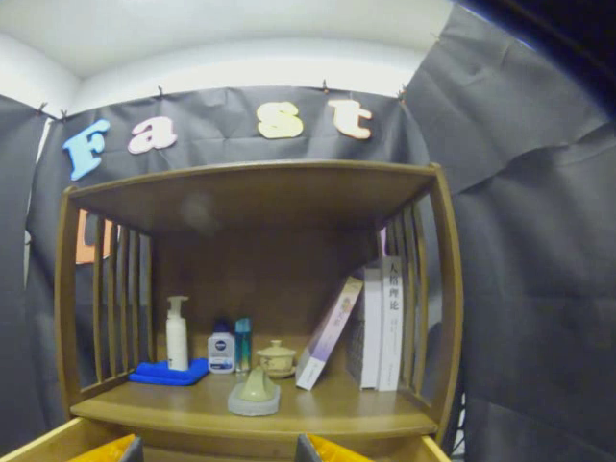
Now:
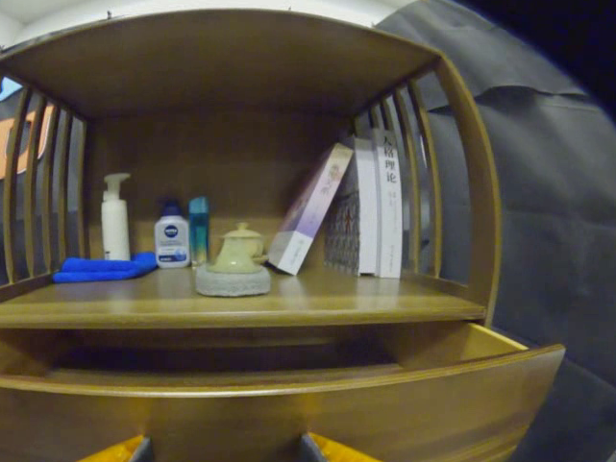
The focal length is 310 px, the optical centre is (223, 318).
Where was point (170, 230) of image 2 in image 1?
[220, 344]
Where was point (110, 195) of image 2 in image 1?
[173, 313]
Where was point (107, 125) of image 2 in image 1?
[168, 241]
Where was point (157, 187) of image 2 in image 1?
[211, 303]
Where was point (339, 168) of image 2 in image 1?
[350, 301]
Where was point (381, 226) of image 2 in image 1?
[382, 348]
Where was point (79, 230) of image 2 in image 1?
[149, 334]
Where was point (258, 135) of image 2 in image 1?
[294, 257]
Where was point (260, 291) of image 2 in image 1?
[270, 413]
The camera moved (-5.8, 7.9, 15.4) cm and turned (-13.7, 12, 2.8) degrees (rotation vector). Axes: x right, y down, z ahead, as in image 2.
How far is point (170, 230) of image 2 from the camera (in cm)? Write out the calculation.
In image 1: (220, 344)
Lens distortion: too large to triangulate
Depth ≈ 51.6 cm
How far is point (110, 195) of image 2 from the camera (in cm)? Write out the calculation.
In image 1: (173, 313)
Lens distortion: too large to triangulate
Depth ≈ 46.2 cm
